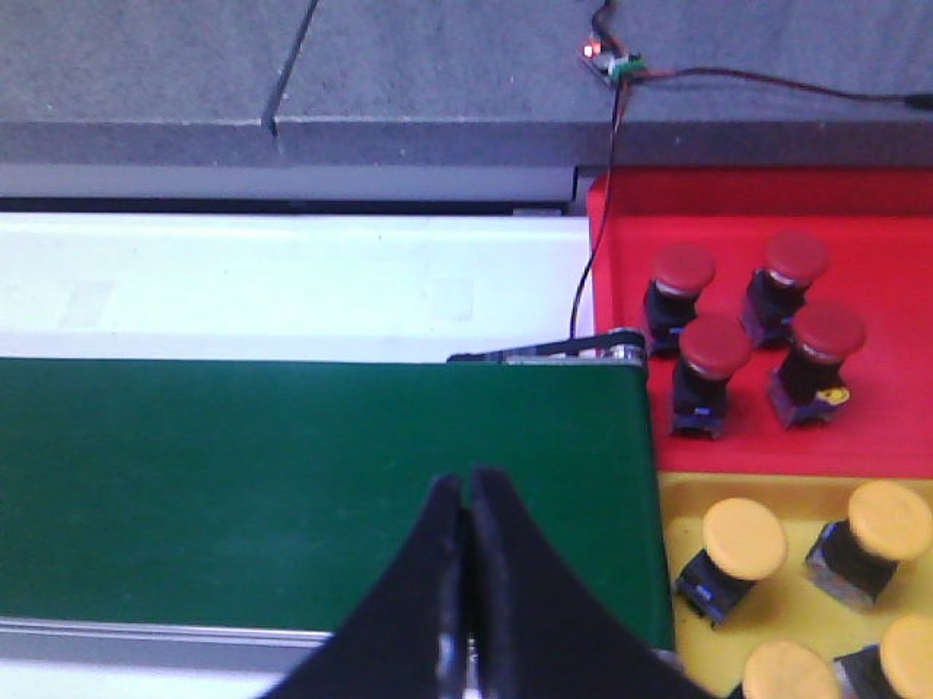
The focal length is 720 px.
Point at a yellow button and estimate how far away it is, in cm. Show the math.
Position in the image: (744, 535)
Opposite edges: (717, 565), (770, 512)
Span in the image = √((770 − 717)² + (565 − 512)²) = 75 px
Physical span ≈ 3.6 cm
Distance = focal length × physical span ÷ span in the image = 720 × 3.6 ÷ 75 = 34.6 cm
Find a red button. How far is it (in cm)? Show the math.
Position in the image: (715, 342)
Opposite edges: (693, 321), (739, 368)
Span in the image = √((739 − 693)² + (368 − 321)²) = 66 px
Physical span ≈ 3.5 cm
Distance = focal length × physical span ÷ span in the image = 720 × 3.5 ÷ 66 = 38.2 cm
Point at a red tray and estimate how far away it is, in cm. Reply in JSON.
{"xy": [869, 214], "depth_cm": 54.6}
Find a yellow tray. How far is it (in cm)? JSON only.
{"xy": [785, 605], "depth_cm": 38.0}
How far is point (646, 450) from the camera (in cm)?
36.6
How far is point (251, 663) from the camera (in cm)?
38.4
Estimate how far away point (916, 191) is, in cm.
52.7
